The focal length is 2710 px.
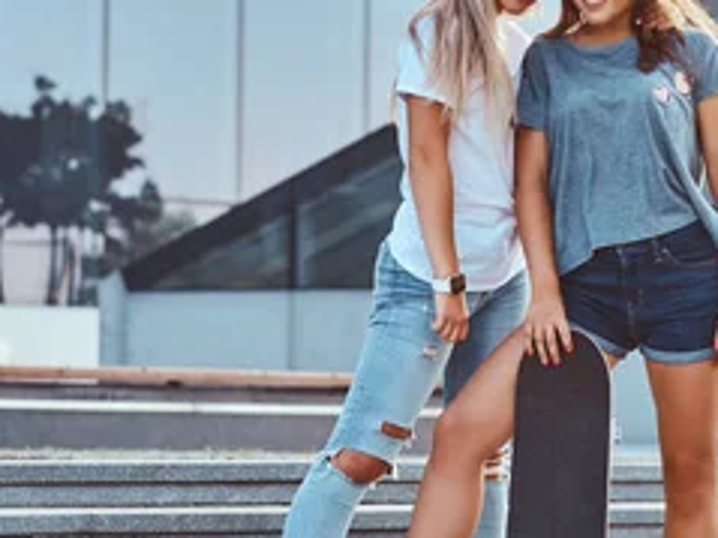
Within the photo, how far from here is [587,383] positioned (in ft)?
18.7

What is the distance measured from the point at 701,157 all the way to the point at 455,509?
94 centimetres

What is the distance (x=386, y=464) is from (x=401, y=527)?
1.85m

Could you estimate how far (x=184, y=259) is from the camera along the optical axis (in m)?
19.1

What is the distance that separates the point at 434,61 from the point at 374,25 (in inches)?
944

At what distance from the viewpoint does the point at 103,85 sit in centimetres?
2767

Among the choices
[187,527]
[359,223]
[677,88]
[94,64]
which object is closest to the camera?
[677,88]

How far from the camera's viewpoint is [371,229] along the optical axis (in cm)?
1786

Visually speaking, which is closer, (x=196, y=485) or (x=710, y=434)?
(x=710, y=434)

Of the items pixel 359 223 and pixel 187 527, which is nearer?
pixel 187 527

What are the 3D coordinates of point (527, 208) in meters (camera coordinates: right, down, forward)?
(0.36, -0.13, 5.86)

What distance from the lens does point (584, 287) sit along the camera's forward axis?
230 inches

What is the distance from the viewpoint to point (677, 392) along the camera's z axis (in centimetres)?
585

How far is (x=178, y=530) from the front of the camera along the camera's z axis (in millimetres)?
7359

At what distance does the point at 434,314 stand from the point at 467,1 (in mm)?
681

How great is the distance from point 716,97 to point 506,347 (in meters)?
0.71

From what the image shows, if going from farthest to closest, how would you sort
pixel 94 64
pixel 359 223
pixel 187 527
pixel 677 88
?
pixel 94 64, pixel 359 223, pixel 187 527, pixel 677 88

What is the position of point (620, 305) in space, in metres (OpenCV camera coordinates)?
(0.56, 0.08, 5.85)

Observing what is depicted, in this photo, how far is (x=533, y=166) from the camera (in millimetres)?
5886

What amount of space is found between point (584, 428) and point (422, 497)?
1.51ft

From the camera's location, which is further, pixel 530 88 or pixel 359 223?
pixel 359 223

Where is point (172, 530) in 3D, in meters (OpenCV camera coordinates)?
(-0.50, 0.71, 7.35)

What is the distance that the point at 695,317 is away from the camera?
5805mm
